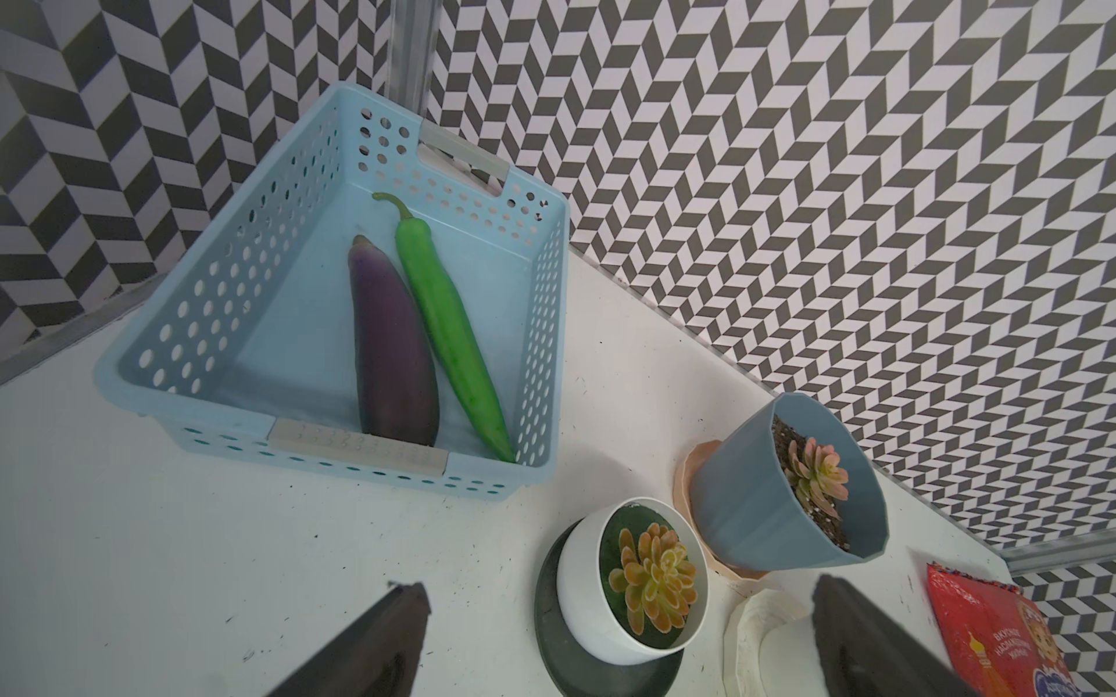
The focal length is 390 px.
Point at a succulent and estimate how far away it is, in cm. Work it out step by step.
Location: (653, 577)
Edge pixels: (623, 592), (687, 560)
Size in the image = √((687 − 623)² + (592 − 560)²) = 72 px
True size ≈ 5.2 cm
Depth = focal length × true size / size in the image = 390 × 5.2 / 72 = 28.2 cm
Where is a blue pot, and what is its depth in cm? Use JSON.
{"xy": [757, 528], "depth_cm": 32.1}
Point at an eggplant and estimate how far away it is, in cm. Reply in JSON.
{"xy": [397, 381], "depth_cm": 28.7}
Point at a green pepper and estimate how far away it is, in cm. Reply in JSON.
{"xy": [432, 284], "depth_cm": 35.6}
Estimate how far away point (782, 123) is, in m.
0.390
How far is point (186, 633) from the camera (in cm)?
20.6
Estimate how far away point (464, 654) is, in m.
0.258
